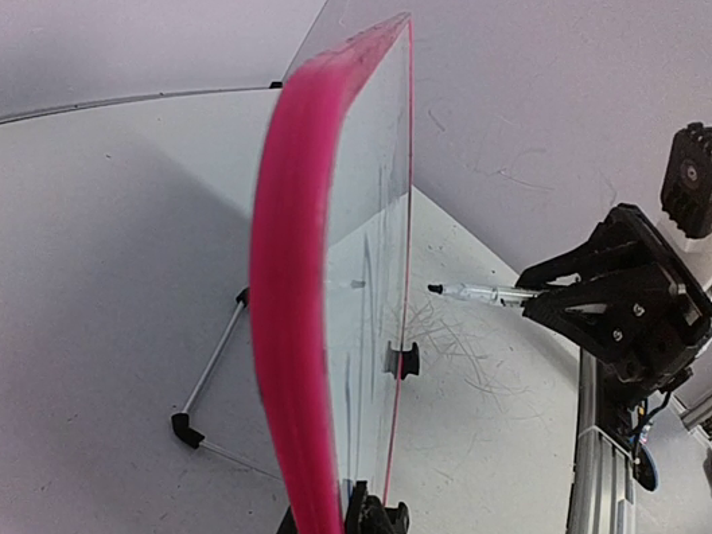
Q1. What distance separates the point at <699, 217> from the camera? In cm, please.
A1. Looks like 17.8 centimetres.

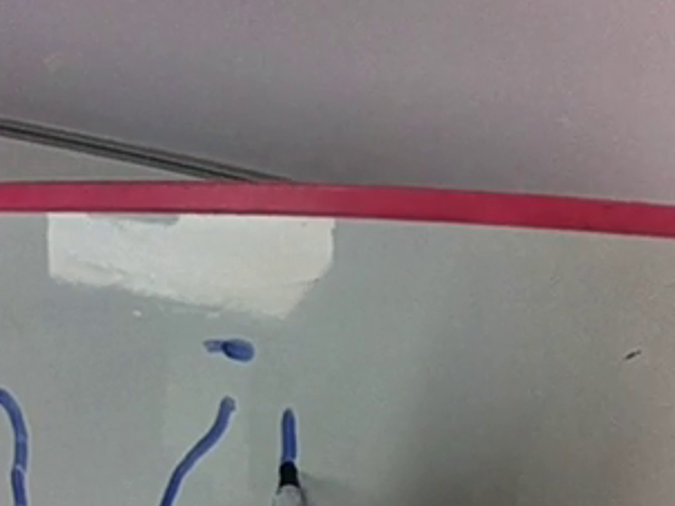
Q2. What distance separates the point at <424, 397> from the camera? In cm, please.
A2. Looks like 13.2 centimetres.

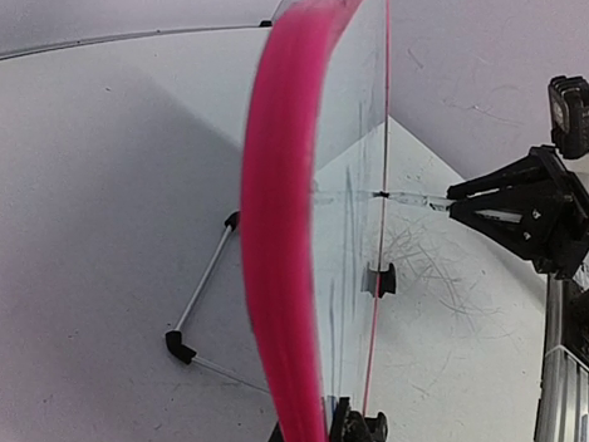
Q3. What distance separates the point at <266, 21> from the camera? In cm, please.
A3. Looks like 82.7 centimetres.

